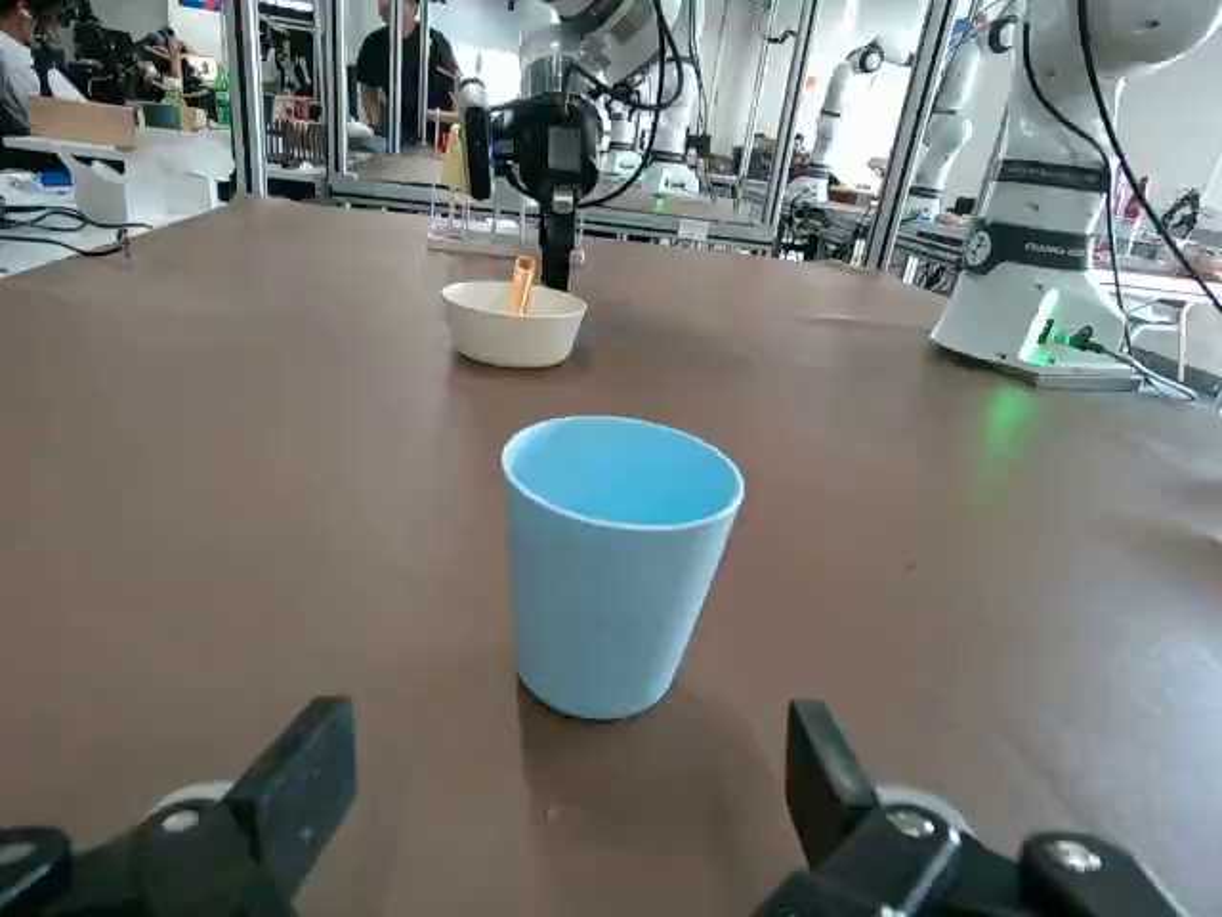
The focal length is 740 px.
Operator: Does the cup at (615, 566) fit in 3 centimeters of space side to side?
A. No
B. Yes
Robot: A
